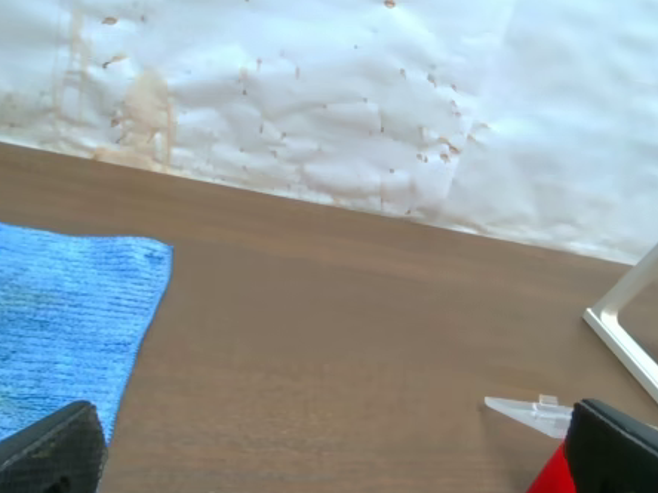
In camera coordinates, pixel 485,126 has a depth of 615 mm.
Measured from the camera, the farther of pixel 291,224 and pixel 25,409 is pixel 291,224.
The real-world distance between the cloth near 8,354 and pixel 291,224 is approximately 318 mm.
The camera is separated from the cloth near 8,354 by 294 mm.
Comparing pixel 122,199 and pixel 252,372, the more distant object is pixel 122,199.
The Euclidean distance from pixel 25,409 to pixel 252,372 measures 139 mm.
The z-distance from the camera to pixel 390,277 is 511 mm.
Pixel 396,73 sits 573 mm from the camera.
